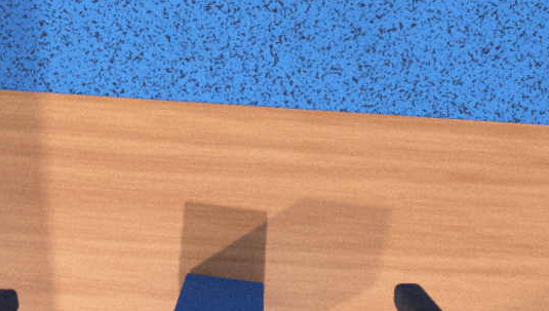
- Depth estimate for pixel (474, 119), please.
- It's about 23.8 centimetres away.
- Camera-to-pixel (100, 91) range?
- The depth is 23.3 centimetres.
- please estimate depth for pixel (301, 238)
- I'd say 25.1 centimetres.
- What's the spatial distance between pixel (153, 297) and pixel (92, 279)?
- About 3.3 centimetres.
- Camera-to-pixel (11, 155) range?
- I'd say 23.9 centimetres.
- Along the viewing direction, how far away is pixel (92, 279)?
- It's about 25.6 centimetres away.
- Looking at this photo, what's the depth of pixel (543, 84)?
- It's 23.4 centimetres away.
